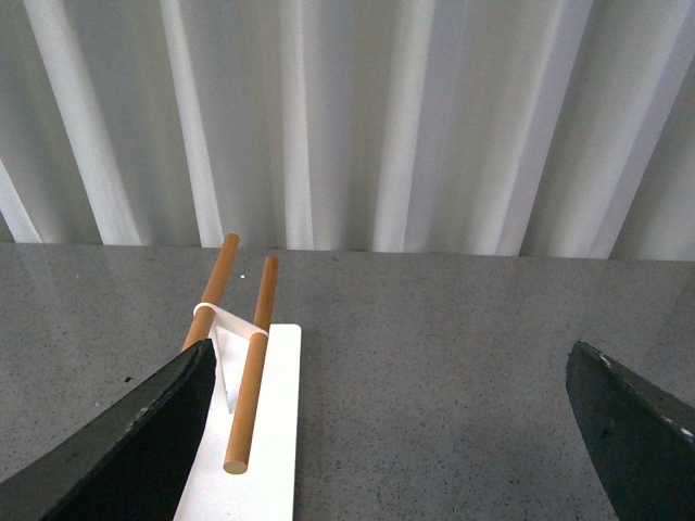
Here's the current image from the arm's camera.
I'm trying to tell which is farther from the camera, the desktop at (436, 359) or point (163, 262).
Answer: Point (163, 262)
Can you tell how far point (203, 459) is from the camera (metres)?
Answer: Approximately 0.372 m
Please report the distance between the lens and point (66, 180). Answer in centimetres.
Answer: Approximately 66.3 cm
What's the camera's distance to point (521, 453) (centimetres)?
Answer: Approximately 39.6 cm
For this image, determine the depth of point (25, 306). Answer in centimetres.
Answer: Approximately 54.8 cm
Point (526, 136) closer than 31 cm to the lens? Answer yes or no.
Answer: No
